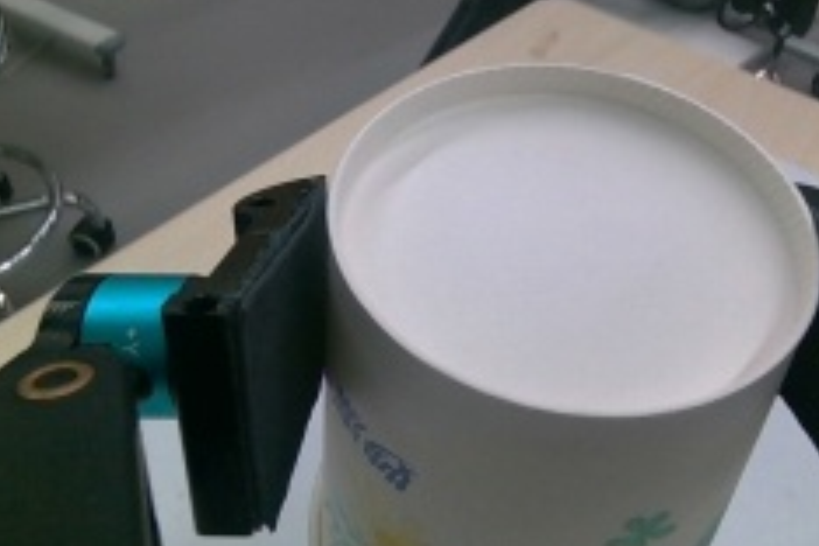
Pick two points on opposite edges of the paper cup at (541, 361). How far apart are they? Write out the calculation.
Physical span ≈ 4.9 cm
Endpoints: (329, 350), (780, 374)
Span in pixels = √((780 − 329)² + (374 − 350)²) = 452 px
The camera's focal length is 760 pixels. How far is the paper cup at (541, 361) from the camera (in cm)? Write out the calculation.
Depth = focal length × physical span / span in pixels = 760 × 4.9 / 452 = 8.2 cm
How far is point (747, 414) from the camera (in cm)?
7.9
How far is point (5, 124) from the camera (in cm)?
138.2
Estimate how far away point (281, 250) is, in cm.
8.3
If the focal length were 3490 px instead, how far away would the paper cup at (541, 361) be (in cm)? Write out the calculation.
Depth = focal length × physical span / span in pixels = 3490 × 4.9 / 452 = 37.8 cm
